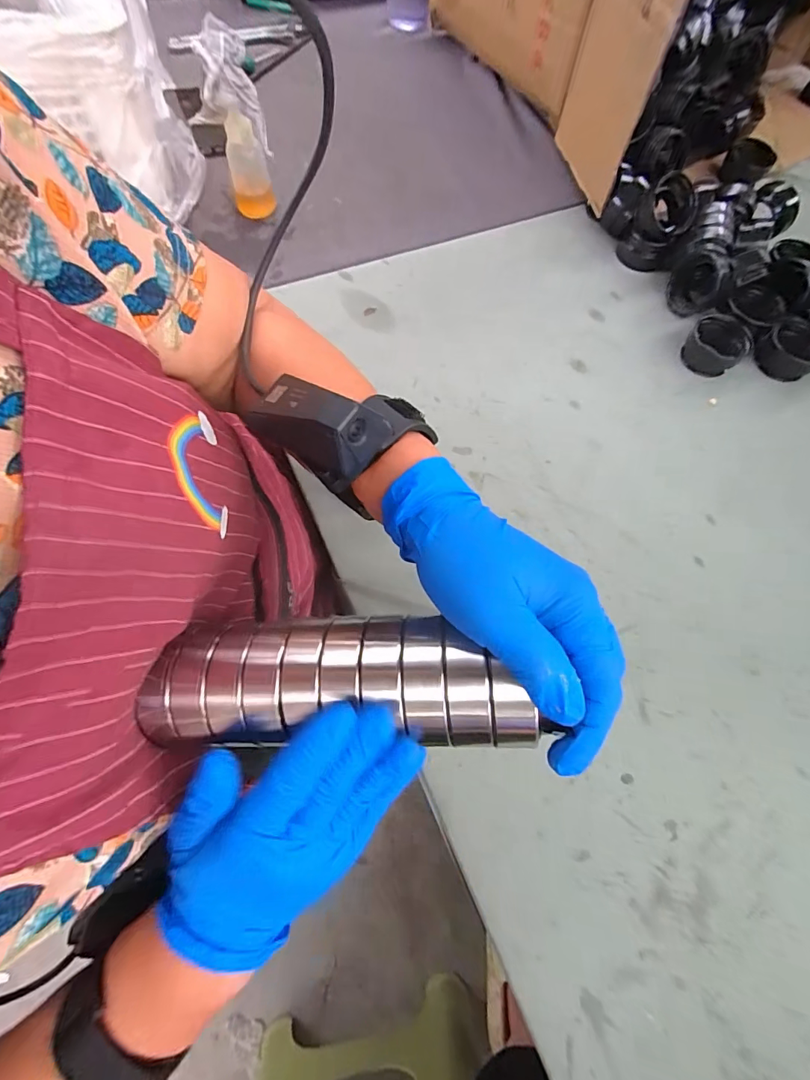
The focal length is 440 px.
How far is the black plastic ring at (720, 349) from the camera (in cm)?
50.0
